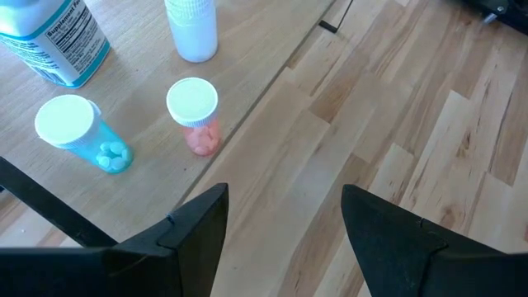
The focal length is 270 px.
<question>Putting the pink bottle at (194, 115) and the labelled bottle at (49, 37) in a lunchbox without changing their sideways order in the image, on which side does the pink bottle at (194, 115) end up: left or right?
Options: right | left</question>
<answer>right</answer>
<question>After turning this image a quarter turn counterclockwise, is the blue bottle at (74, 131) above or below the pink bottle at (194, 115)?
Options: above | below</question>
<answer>below</answer>
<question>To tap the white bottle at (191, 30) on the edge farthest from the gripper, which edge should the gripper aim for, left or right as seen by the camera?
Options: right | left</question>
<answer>left</answer>
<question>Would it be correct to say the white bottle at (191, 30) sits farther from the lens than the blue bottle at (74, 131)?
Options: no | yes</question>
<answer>yes</answer>
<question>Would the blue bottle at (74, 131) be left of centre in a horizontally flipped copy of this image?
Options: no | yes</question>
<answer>no</answer>
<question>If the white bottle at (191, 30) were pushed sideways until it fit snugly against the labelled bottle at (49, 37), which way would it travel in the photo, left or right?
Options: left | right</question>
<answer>left</answer>
